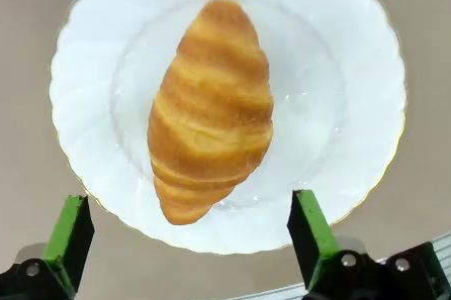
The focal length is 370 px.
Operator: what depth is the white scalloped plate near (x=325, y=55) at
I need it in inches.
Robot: about 8 in
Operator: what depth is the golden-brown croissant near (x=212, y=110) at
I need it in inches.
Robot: about 7 in
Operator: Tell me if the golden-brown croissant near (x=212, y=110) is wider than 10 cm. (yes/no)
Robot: no
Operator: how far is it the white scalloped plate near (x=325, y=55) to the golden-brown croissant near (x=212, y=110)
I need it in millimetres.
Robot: about 74 mm
